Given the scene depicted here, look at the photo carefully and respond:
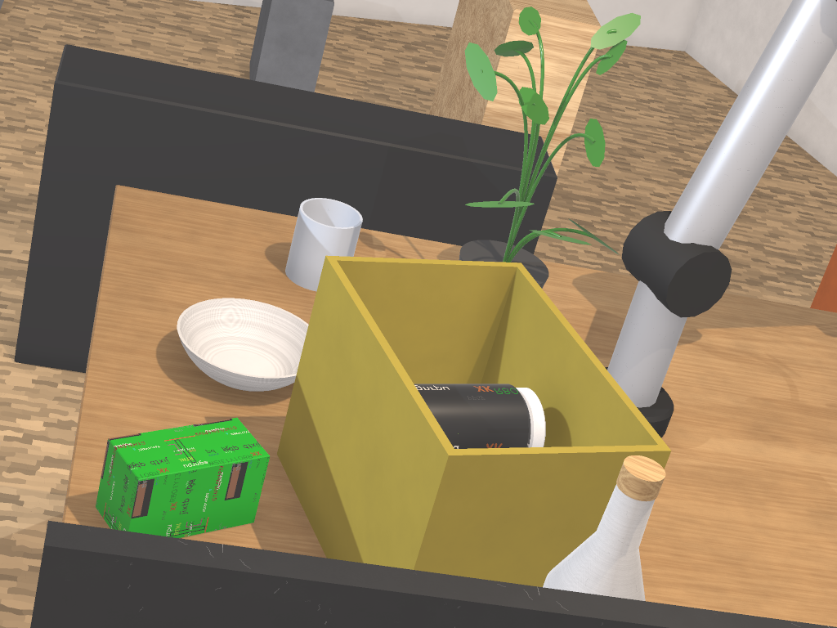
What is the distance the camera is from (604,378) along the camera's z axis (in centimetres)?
136.7

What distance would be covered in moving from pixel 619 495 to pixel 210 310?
0.687 m

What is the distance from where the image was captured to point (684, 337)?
1964mm

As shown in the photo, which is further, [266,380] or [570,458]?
[266,380]

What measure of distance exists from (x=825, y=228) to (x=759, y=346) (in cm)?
258.0

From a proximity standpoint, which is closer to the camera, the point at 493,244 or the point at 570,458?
the point at 570,458

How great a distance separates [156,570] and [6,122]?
313.4 cm

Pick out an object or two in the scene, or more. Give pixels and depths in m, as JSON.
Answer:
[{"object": "mug", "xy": [321, 239], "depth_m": 1.804}, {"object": "bowl", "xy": [243, 343], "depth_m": 1.686}]

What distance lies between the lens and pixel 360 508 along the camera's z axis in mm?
1352

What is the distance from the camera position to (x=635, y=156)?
15.028ft

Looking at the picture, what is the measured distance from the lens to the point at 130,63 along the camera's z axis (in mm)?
2795

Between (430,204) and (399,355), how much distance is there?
1338mm

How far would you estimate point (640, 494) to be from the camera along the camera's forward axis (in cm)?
109.2

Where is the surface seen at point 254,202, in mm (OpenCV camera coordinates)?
(-287, -195, 2799)

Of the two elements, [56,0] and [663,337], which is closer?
[663,337]

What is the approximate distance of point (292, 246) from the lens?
72.37 inches

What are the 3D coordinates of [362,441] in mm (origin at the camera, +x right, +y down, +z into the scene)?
(-47, 108, 1351)

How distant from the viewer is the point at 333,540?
1406mm
